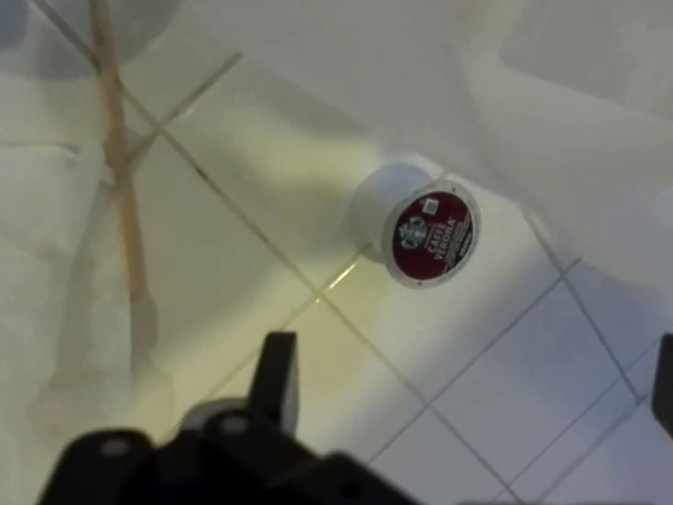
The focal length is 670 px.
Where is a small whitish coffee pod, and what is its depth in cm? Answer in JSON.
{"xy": [415, 213], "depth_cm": 28.5}
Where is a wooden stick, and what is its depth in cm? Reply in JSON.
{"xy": [130, 222], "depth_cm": 27.9}
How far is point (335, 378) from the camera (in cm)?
36.0
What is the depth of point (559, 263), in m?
0.395
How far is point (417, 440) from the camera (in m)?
0.407
